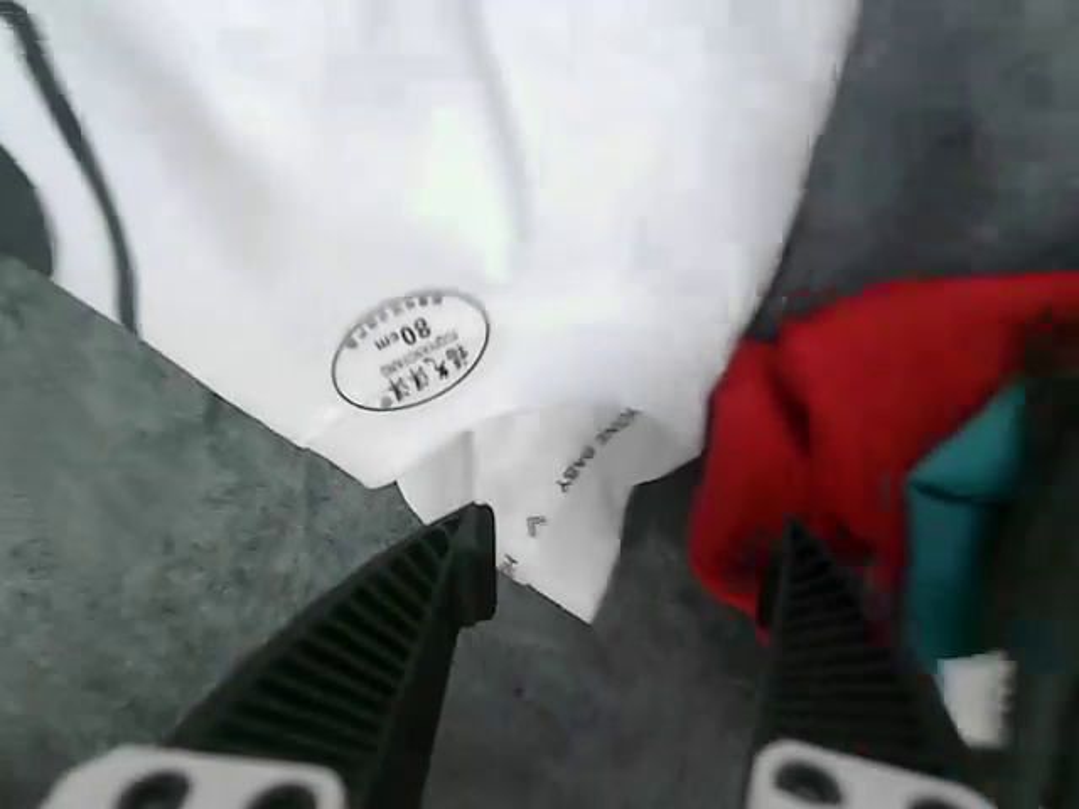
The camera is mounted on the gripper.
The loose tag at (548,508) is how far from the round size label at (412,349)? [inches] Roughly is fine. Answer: 2 inches
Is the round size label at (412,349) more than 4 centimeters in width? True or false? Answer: false
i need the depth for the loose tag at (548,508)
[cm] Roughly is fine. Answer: 18 centimeters
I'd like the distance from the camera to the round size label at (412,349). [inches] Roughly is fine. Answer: 7 inches
